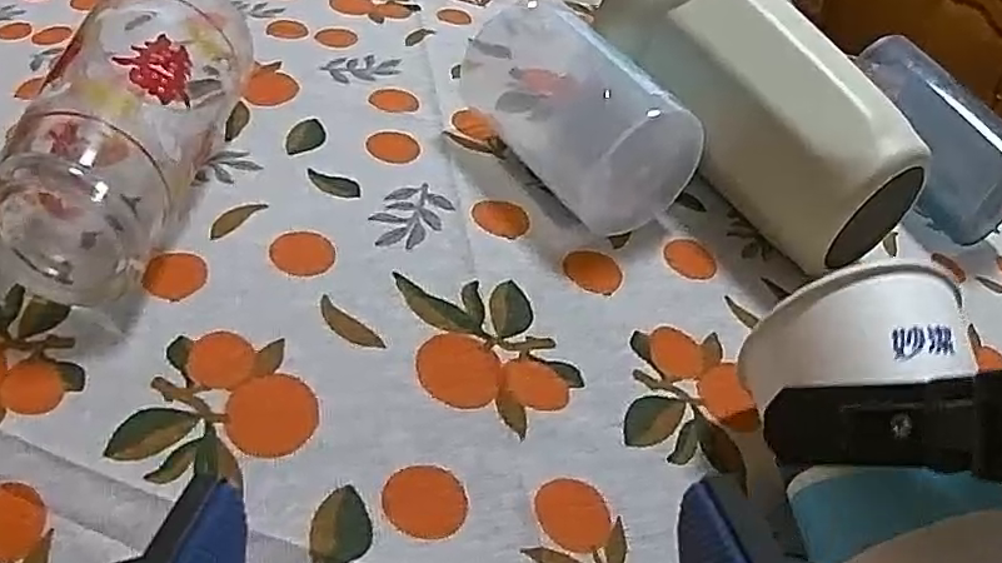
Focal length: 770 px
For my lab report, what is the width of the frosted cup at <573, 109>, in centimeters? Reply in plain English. From the image, the width of the frosted cup at <573, 109> is estimated at 5.1 cm.
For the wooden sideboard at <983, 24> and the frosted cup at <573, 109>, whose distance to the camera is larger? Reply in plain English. Of the wooden sideboard at <983, 24> and the frosted cup at <573, 109>, the one sitting further away is the wooden sideboard.
